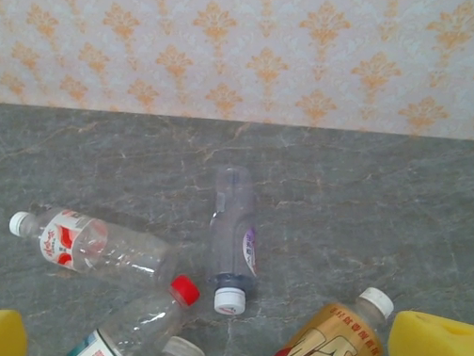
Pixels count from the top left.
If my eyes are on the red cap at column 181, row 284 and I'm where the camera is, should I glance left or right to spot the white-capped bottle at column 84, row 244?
left
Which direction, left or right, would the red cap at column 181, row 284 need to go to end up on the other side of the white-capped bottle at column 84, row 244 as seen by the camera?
left
